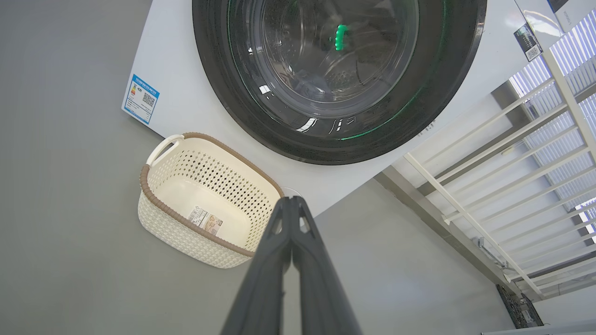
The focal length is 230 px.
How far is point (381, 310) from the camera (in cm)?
71.9
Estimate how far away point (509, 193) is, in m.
1.46
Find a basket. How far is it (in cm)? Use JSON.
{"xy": [210, 197], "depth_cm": 56.6}
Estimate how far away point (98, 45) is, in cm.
63.1
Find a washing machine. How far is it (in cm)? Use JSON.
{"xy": [321, 83], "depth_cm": 46.2}
